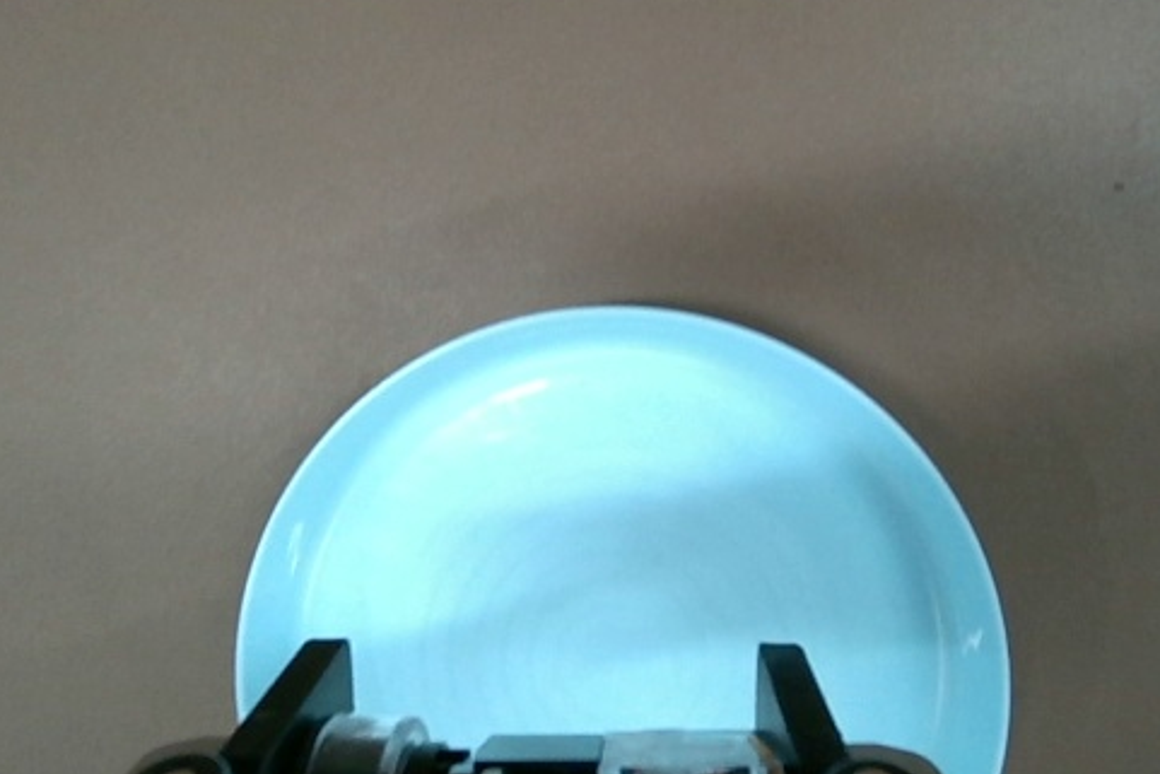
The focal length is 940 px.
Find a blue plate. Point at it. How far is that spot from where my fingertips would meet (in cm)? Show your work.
Where the fingertips would meet: pixel (551, 713), depth ~ 16.4 cm
Blue plate: pixel (558, 529), depth ~ 23.4 cm
Ahead = object depth - fingertip depth = 23.4 - 16.4 = 7.0 cm
Right of the fingertips ~ -0.3 cm
Down from the fingertips ~ -2.0 cm
Total distance = sqrt(ahead**2 + right**2 + down**2) = sqrt(7.0**2 + (-0.3)**2 + (-2.0)**2) = 7.3 cm
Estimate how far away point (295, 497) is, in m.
0.225
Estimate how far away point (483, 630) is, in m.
0.236
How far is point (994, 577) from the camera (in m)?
0.235
